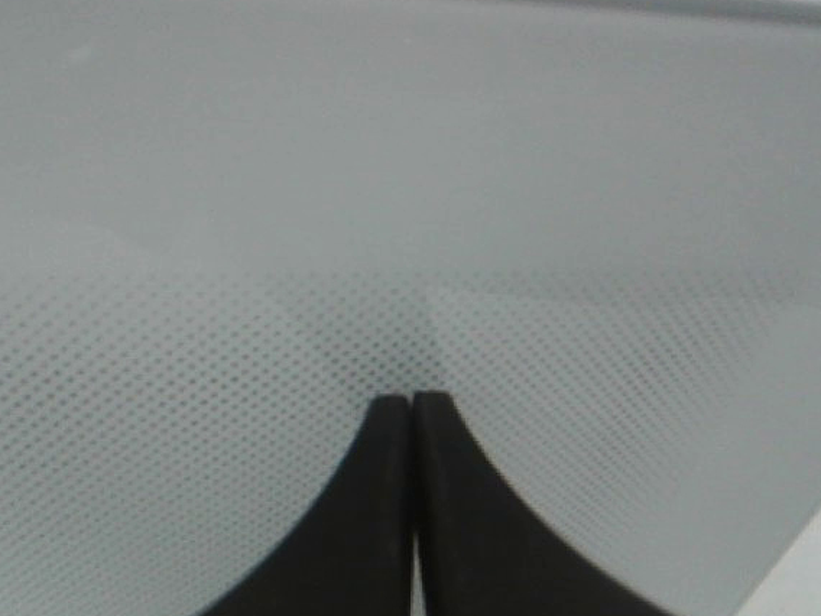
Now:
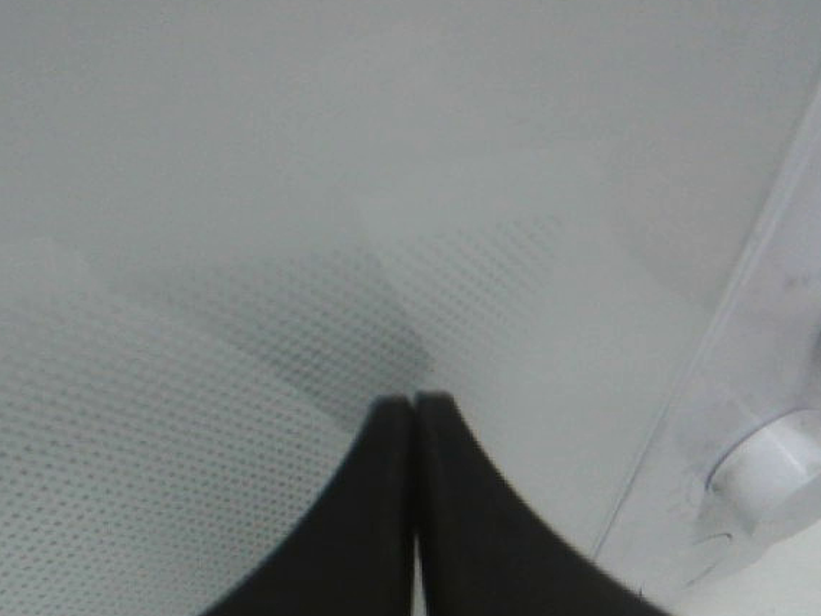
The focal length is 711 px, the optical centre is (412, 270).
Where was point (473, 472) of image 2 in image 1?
on the gripper
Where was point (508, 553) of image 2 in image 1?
on the gripper
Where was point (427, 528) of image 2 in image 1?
on the gripper
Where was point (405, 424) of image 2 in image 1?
on the gripper
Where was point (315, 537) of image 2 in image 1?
on the gripper
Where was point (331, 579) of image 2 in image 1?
on the gripper
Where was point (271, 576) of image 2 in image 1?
on the gripper
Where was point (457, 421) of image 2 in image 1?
on the gripper
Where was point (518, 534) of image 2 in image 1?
on the gripper
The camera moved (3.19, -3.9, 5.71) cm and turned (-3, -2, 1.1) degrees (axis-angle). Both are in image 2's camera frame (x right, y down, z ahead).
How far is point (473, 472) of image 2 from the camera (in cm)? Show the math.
In image 1: it moves with the camera, so can't triangulate
Depth ≈ 9.1 cm
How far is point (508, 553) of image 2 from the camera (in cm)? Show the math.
In image 1: it moves with the camera, so can't triangulate
Depth ≈ 7.3 cm
